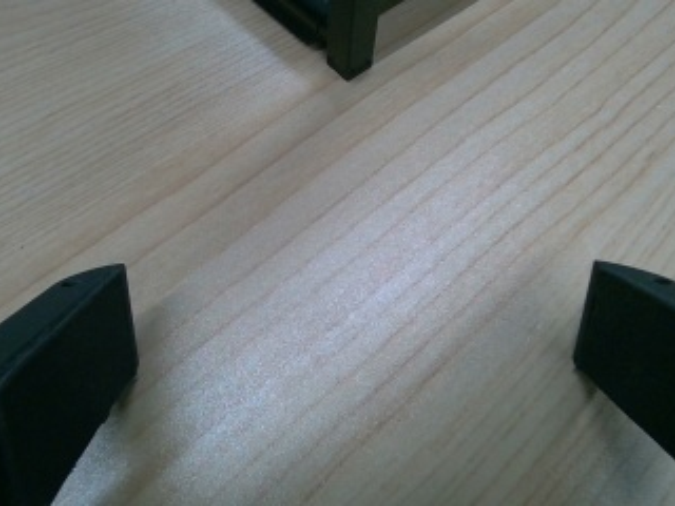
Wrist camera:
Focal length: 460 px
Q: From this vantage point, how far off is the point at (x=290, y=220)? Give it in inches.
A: approximately 5 in
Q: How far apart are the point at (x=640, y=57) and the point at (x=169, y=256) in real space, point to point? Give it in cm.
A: approximately 17 cm
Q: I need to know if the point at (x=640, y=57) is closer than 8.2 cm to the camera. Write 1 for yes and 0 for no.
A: 0
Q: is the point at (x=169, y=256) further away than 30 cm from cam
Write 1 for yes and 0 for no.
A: 0
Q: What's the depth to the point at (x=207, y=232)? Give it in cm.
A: approximately 12 cm
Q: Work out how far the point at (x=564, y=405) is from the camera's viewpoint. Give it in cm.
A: approximately 11 cm
